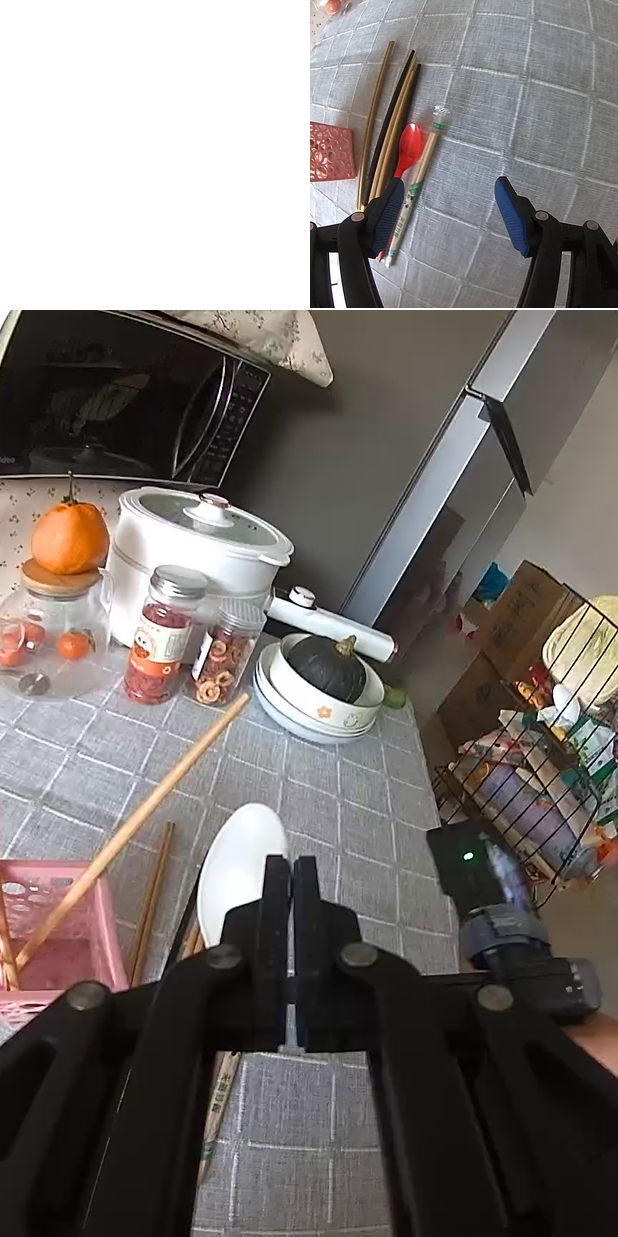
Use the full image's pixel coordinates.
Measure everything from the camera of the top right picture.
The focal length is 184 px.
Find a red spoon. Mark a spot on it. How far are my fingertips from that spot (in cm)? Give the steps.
Where the fingertips would meet: at (452, 184), depth ≈ 12.9 cm
Red spoon: at (409, 144), depth ≈ 18.0 cm
Forward = object depth − fingertip depth = 18.0 − 12.9 = 5.1 cm
Right of the fingertips ≈ -4.2 cm
Down from the fingertips ≈ -2.6 cm
Distance = √(forward² + right² + down²) = √(5.1² + (-4.2)² + (-2.6)²) = 7.1 cm
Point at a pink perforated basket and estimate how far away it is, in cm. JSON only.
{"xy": [315, 153], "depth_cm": 16.0}
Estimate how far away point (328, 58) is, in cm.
27.2
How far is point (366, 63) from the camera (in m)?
0.23
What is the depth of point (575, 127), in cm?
13.3
